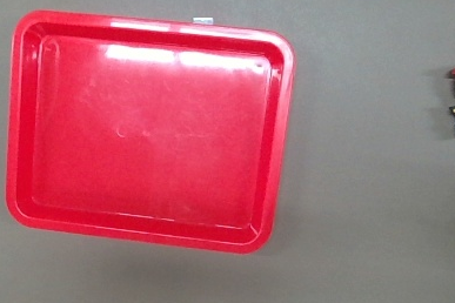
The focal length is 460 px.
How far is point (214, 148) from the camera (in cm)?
56.7
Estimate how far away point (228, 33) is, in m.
0.521
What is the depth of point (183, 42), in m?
0.542
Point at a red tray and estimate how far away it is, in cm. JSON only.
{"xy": [148, 129], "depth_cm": 57.0}
